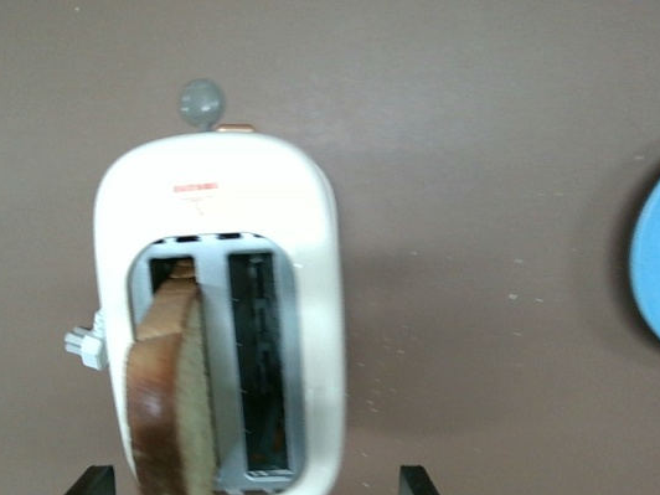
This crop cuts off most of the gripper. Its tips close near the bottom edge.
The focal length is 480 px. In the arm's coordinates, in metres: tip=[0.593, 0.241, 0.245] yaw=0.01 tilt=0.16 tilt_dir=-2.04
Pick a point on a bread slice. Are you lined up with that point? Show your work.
Bread slice: pixel (168, 412)
Where the gripper would land: (283, 369)
Offset right in the picture ≈ -0.037 m
Offset up in the picture ≈ 0.013 m (measured parallel to the ground, though from here the point appears below the landing spot)
Picture right, in the arm's axes = (cos(yaw), sin(yaw)) = (cos(0.01), sin(0.01)) = (1.000, 0.010)
Picture up, in the arm's axes = (-sin(yaw), cos(yaw)) = (-0.010, 1.000)
Move = offset right × picture right + offset up × picture up = -0.037 × (1.000, 0.010) + 0.013 × (-0.010, 1.000) = (-0.037, 0.013) m
Goal = tip + move = (0.593, 0.241) + (-0.037, 0.013) = (0.556, 0.254) m
Length of the move = √((-0.037)² + 0.013²) = 0.039 m
Lined up (within 0.02 m)? 0.039 ≥ 0.02, so no
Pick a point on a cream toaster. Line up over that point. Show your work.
Cream toaster: pixel (216, 214)
Where the gripper would land: (283, 369)
Offset right in the picture ≈ -0.031 m
Offset up in the picture ≈ 0.082 m
Picture right, in the arm's axes = (cos(yaw), sin(yaw)) = (cos(0.01), sin(0.01)) = (1.000, 0.010)
Picture up, in the arm's axes = (-sin(yaw), cos(yaw)) = (-0.010, 1.000)
Move = offset right × picture right + offset up × picture up = -0.031 × (1.000, 0.010) + 0.082 × (-0.010, 1.000) = (-0.032, 0.082) m
Goal = tip + move = (0.593, 0.241) + (-0.032, 0.082) = (0.561, 0.323) m
Length of the move = √((-0.032)² + 0.082²) = 0.088 m
Already lined up (within 0.02 m)? 0.088 ≥ 0.02, so no
